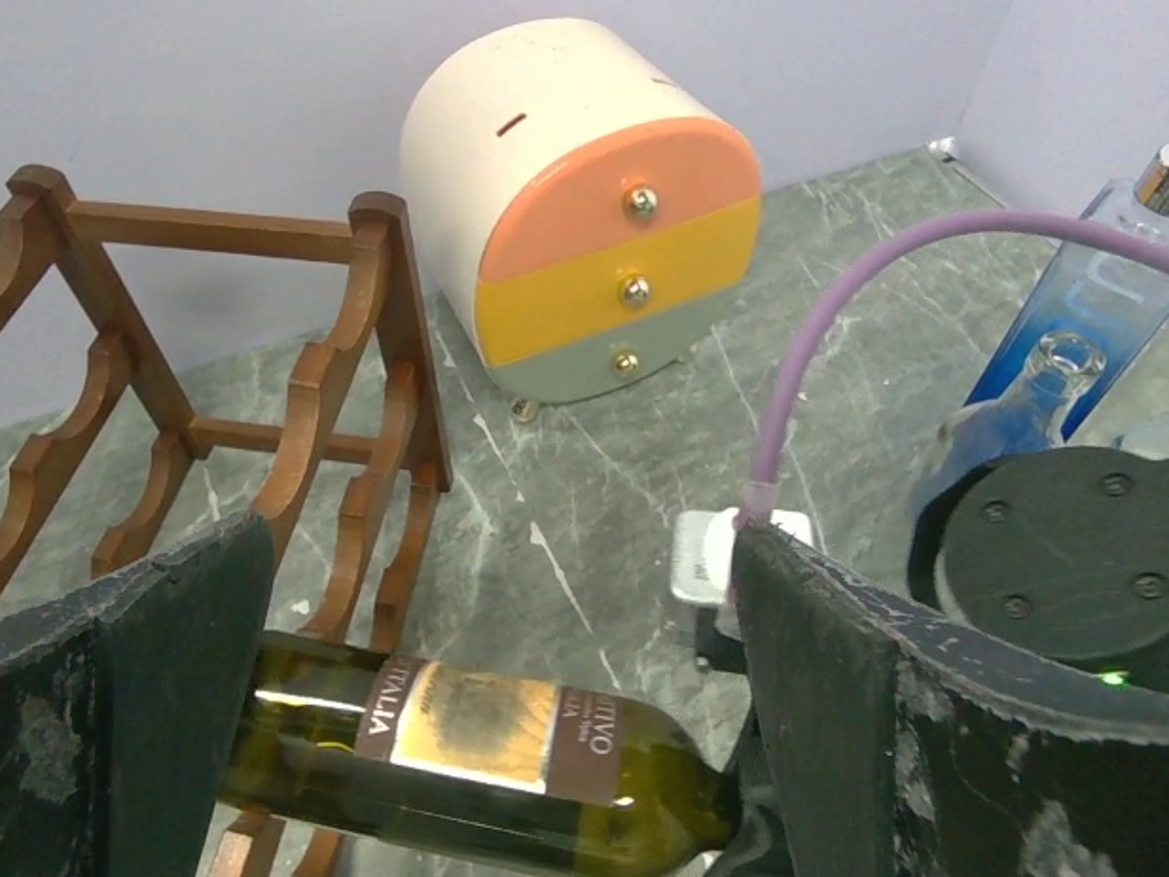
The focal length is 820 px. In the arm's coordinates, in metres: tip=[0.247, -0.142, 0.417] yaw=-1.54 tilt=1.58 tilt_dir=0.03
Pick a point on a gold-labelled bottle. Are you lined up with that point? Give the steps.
Gold-labelled bottle: at (499, 771)
Spot straight below the gripper: (516, 814)
Offset right in the image ≈ -0.007 m
Offset up in the image ≈ 0.014 m
Image right, in the arm's axes = (cos(yaw), sin(yaw)) = (cos(-1.54), sin(-1.54)) = (0.031, -1.000)
Image up, in the arm's axes = (-sin(yaw), cos(yaw)) = (1.000, 0.031)
Move = offset right × image right + offset up × image up = -0.007 × (0.031, -1.000) + 0.014 × (1.000, 0.031) = (0.014, 0.007) m
New position = tip + move = (0.247, -0.142) + (0.014, 0.007) = (0.261, -0.135) m
Length of the move = √(0.014² + 0.007²) = 0.016 m
Lined up (within 0.02 m)? 0.016 < 0.02, so yes
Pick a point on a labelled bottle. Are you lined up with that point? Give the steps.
Labelled bottle: at (1101, 298)
Spot straight below the gripper: (516, 814)
Offset right in the image ≈ 0.292 m
Offset up in the image ≈ 0.231 m
Image right, in the arm's axes = (cos(yaw), sin(yaw)) = (cos(-1.54), sin(-1.54)) = (0.031, -1.000)
Image up, in the arm's axes = (-sin(yaw), cos(yaw)) = (1.000, 0.031)
Move = offset right × image right + offset up × image up = 0.292 × (0.031, -1.000) + 0.231 × (1.000, 0.031) = (0.240, -0.285) m
New position = tip + move = (0.247, -0.142) + (0.240, -0.285) = (0.487, -0.427) m
Length of the move = √(0.240² + (-0.285)²) = 0.373 m
Lined up (within 0.02 m)? 0.373 ≥ 0.02, so no
